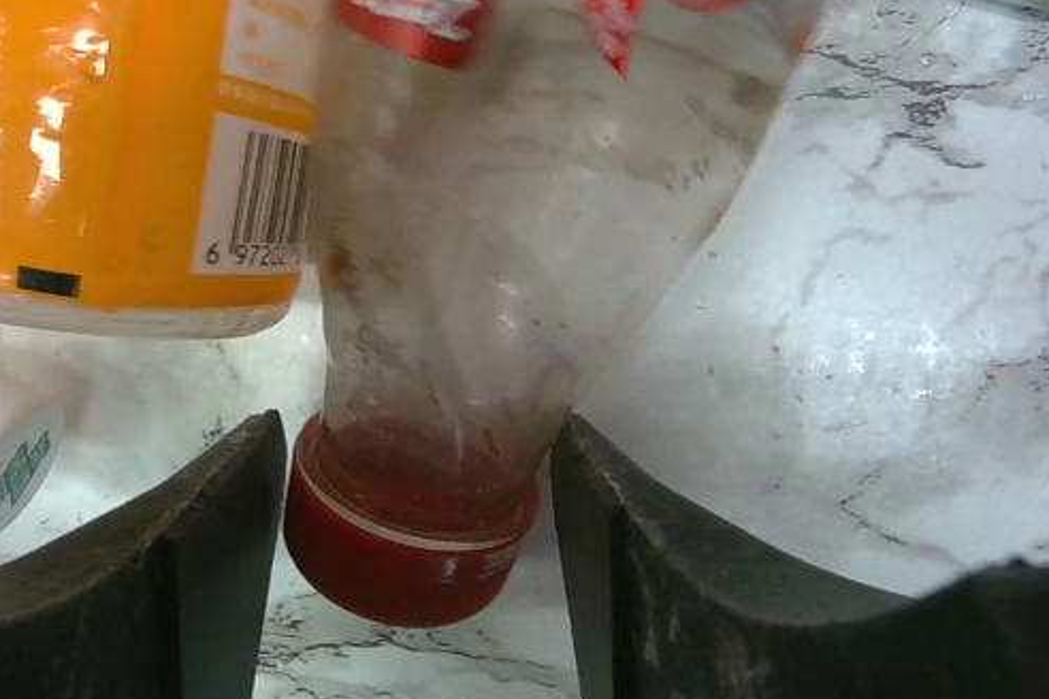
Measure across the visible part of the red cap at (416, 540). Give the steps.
Real size ≈ 3.8 cm
Endpoints: (289, 503), (510, 568)
Apparent size = √((510 − 289)² + (568 − 503)²) = 230 px
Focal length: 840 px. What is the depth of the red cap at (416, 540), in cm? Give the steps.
Depth = focal length × real size ÷ apparent size = 840 × 3.8 ÷ 230 = 13.9 cm
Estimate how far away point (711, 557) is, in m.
0.084
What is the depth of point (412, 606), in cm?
13.2
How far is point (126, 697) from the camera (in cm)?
7.9
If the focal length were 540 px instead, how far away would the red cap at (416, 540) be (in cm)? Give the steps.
Depth = focal length × real size ÷ apparent size = 540 × 3.8 ÷ 230 = 8.9 cm
